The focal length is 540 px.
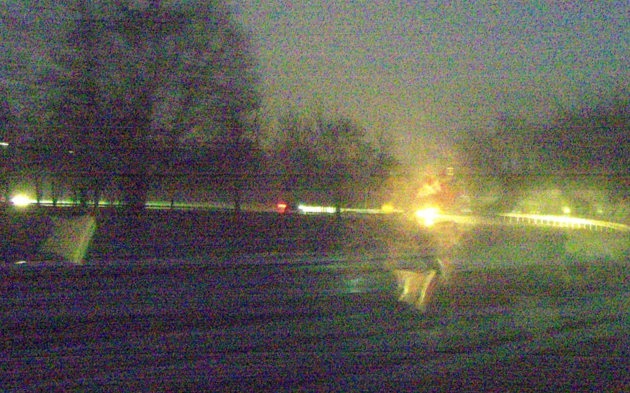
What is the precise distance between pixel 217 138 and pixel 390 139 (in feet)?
111

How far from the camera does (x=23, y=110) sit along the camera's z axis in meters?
24.5

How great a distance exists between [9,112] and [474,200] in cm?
6294

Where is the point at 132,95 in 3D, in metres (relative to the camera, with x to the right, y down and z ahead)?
(-8.22, -4.38, 24.56)

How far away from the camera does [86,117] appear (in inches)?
851

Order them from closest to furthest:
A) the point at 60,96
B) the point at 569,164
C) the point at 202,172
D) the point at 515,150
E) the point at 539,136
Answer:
the point at 60,96 < the point at 202,172 < the point at 569,164 < the point at 539,136 < the point at 515,150

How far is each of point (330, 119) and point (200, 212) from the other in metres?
15.3

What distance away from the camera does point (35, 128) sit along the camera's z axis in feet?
66.6

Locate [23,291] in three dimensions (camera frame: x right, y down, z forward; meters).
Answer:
(-2.55, 0.80, 4.78)

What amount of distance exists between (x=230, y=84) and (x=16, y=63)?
8409 millimetres

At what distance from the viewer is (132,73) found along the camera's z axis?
80.5ft

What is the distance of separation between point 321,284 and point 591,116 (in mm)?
53443

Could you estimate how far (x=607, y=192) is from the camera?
5187 cm

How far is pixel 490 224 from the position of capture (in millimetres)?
9215

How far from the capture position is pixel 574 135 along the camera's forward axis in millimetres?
50373

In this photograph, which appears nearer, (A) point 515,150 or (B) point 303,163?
(B) point 303,163

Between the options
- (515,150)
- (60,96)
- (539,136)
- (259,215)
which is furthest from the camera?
(515,150)

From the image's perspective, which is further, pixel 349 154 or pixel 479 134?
pixel 479 134

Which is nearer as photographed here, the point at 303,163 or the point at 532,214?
the point at 532,214

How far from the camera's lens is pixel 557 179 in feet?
182

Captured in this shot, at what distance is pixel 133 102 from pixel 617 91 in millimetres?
49059

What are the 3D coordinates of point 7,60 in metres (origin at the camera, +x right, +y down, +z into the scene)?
(-12.08, -5.14, 21.55)

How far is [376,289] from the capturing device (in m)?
2.95
